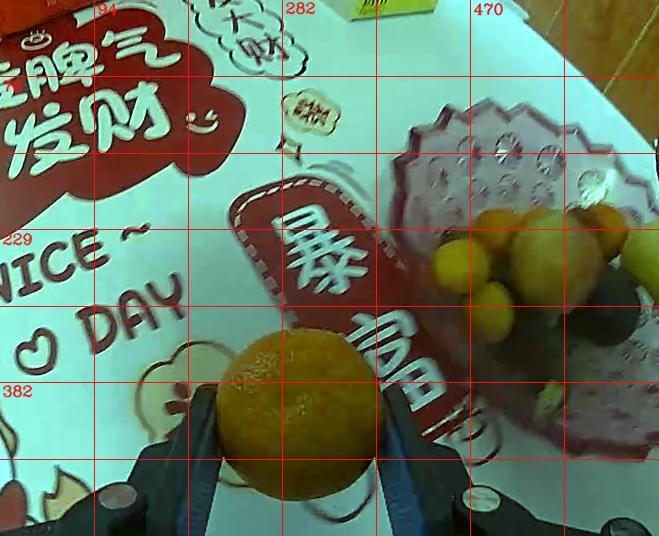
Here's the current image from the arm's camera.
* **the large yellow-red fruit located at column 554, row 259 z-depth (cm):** 27.7
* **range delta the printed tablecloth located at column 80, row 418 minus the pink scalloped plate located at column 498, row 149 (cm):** -12.4
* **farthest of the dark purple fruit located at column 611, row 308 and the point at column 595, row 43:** point at column 595, row 43
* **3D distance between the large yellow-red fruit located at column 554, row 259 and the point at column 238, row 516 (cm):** 22.8
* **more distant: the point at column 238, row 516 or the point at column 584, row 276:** point at column 584, row 276
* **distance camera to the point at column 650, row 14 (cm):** 133.6
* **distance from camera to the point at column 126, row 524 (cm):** 6.7
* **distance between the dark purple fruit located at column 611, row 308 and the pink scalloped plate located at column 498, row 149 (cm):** 14.9
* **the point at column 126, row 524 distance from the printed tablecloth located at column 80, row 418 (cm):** 21.1
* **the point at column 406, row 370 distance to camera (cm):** 30.4
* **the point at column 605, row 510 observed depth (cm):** 27.8
